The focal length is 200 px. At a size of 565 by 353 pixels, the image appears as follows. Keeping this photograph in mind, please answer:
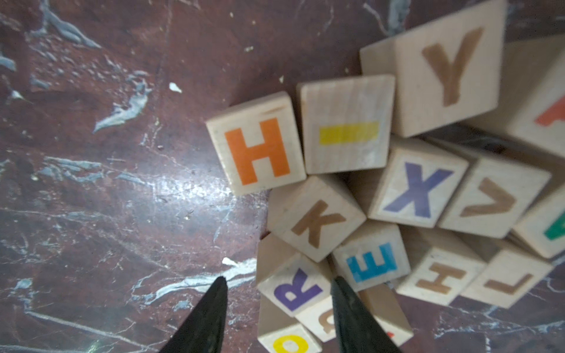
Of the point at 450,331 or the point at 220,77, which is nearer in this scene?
the point at 220,77

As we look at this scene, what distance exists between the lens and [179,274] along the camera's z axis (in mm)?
137

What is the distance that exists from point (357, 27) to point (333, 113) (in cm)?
4.3

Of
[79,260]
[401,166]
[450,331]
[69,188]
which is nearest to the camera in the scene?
[401,166]

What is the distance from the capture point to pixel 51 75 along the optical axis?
90 mm

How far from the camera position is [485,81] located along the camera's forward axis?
0.062 metres

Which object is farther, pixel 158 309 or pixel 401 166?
pixel 158 309

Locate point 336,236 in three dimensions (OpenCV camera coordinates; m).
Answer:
(0.025, 0.025, 0.085)

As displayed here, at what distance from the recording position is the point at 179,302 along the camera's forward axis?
148 mm

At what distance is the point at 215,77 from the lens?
90mm

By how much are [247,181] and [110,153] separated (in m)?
0.082

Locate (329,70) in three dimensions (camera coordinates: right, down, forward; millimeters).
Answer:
(23, -42, 88)

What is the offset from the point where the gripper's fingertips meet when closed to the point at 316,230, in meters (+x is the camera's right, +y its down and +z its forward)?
(0.016, -0.028, -0.011)

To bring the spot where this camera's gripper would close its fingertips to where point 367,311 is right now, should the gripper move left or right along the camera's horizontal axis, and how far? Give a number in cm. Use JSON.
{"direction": "right", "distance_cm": 3.2}

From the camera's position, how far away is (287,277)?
9.5 centimetres

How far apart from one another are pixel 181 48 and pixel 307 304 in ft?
0.416

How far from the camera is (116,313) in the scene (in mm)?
154

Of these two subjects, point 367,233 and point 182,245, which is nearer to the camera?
point 367,233

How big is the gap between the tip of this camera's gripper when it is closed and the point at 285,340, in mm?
46

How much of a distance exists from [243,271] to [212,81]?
0.363 feet

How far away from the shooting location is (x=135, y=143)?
0.334 feet

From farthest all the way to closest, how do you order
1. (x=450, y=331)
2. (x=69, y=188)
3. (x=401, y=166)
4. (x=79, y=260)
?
(x=450, y=331)
(x=79, y=260)
(x=69, y=188)
(x=401, y=166)

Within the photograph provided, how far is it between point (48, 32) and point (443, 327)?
293 mm

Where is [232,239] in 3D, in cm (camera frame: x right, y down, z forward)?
(-2.8, 3.9, 12.5)

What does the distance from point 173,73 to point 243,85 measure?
3.1 centimetres

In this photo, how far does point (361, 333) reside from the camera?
63mm

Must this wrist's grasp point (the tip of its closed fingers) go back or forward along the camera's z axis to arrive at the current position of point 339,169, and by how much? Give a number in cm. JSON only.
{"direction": "back", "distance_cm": 2.1}
